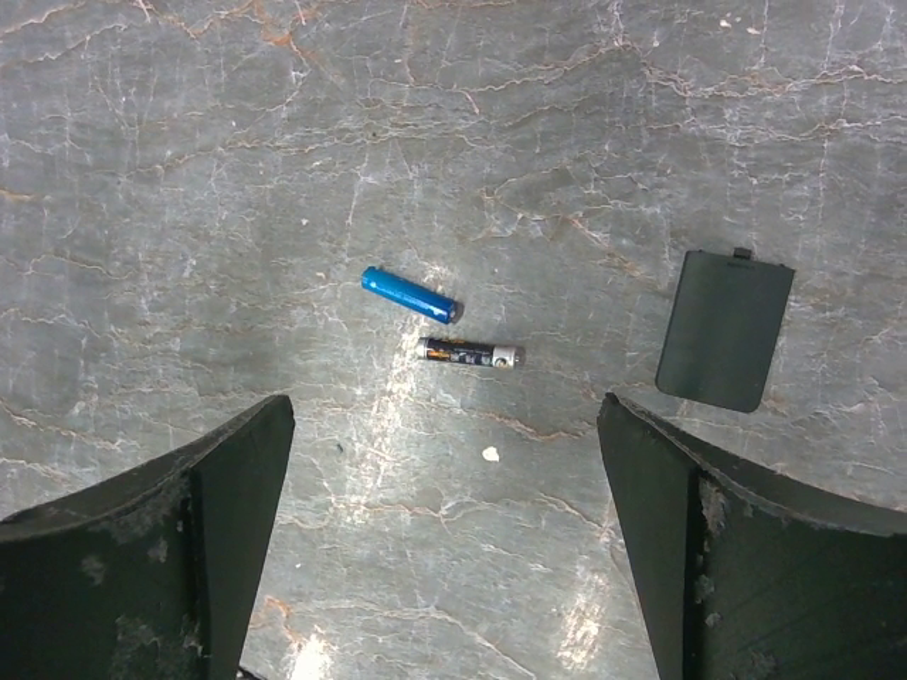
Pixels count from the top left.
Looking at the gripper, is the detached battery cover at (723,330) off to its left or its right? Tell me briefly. Right, that's it.
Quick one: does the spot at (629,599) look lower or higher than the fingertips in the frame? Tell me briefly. The spot at (629,599) is lower in the frame.
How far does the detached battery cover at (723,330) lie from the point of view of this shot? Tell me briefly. Roughly 20.8 cm from the viewpoint.
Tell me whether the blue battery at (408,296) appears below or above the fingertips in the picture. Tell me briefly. The blue battery at (408,296) appears above the fingertips in the picture.
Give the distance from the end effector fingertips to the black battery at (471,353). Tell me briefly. Estimated at 8.1 cm.
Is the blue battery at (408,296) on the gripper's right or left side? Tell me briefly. Confirmed: left.
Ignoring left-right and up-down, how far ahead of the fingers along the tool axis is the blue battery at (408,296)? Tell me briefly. 8.3 cm from the fingertips.
